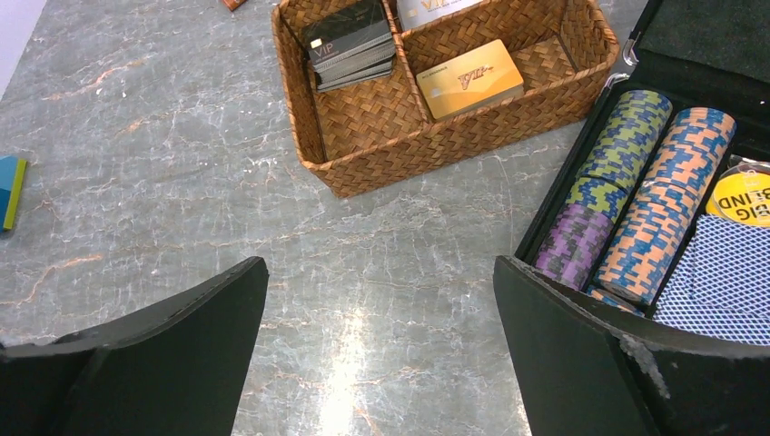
How far in front of the tool tip does the woven basket seen at [389, 124] sit along the approach axis, ignoring sideways offset?
Approximately 24.8 cm.
Tell me whether the jaws would still fall short of the golden-orange credit card seen at [463, 82] once pushed 40 cm along their axis. (yes/no)
No
Is the robot's tool lined up with the golden-orange credit card seen at [463, 82], allowing 5 cm of error? (yes/no)
No
Where is the woven basket seen at [389, 124] left-right relative to the gripper fingers, and how far?
Just about 0.7 cm right.
